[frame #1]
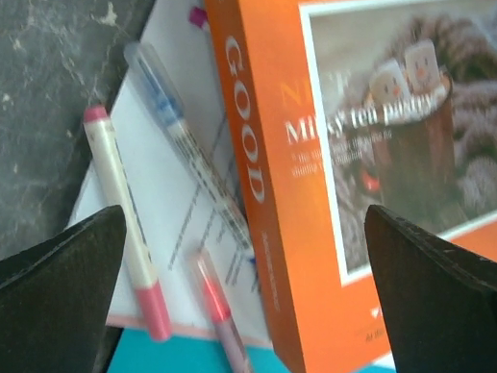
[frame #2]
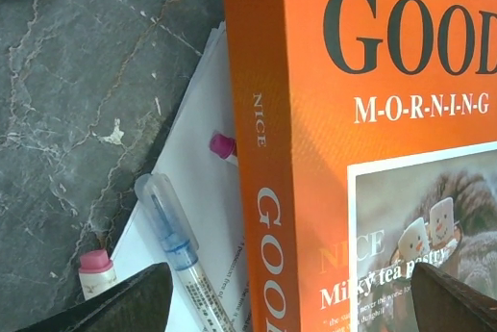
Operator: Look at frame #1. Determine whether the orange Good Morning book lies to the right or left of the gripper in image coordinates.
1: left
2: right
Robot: 2: right
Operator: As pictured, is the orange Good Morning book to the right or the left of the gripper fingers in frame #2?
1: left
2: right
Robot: 2: right
